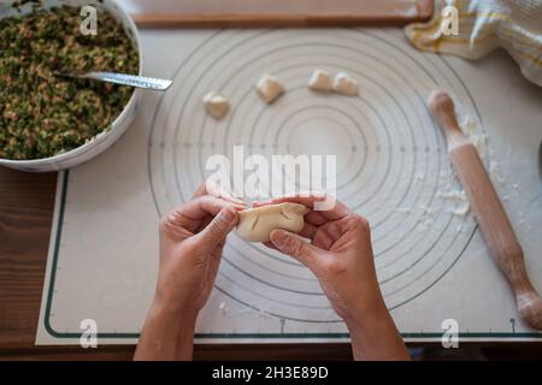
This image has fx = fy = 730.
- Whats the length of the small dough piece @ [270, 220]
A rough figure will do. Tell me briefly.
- I'd say 0.08 m.
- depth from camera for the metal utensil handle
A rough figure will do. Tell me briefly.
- About 0.87 m.
